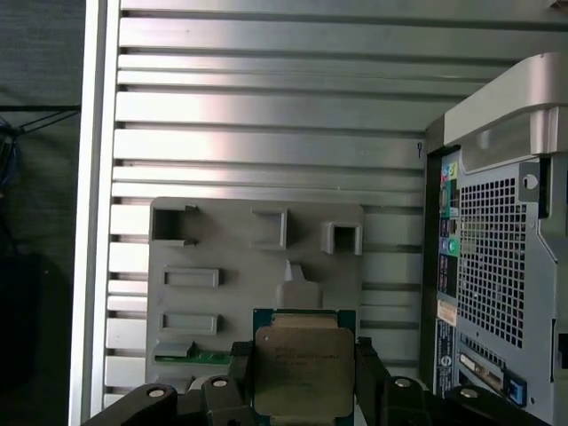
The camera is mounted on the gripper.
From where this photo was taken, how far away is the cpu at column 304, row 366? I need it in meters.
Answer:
The depth is 0.15 meters.
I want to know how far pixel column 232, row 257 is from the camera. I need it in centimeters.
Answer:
About 36 centimeters.
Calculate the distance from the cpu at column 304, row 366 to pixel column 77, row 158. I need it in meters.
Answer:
Straight line: 1.34 meters.
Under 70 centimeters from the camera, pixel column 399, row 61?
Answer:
yes
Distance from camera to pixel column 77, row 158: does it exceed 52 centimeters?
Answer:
yes
